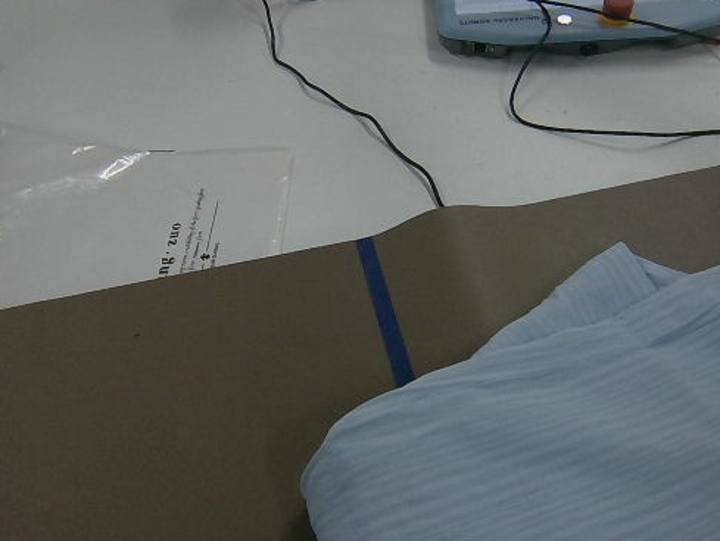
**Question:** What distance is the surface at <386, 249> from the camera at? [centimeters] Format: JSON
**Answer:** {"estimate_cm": 39.8}

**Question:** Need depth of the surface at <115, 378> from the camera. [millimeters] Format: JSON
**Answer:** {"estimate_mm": 355}

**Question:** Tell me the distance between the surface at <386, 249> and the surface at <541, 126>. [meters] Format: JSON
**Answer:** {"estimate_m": 0.304}

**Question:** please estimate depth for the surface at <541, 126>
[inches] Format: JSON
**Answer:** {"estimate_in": 24.9}

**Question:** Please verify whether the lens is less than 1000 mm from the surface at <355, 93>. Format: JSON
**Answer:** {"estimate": true}

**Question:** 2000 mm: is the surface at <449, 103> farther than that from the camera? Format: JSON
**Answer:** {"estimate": false}

